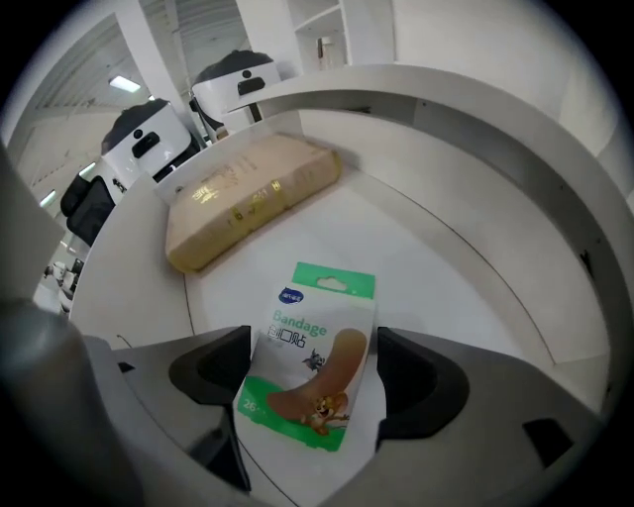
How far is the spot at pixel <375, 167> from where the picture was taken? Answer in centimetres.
15.8 centimetres
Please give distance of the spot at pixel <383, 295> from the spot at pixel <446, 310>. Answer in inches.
2.2 inches
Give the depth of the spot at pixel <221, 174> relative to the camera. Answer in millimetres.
175 millimetres
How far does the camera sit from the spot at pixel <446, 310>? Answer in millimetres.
95 millimetres
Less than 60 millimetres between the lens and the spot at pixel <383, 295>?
nope
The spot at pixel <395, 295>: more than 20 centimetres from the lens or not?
nope
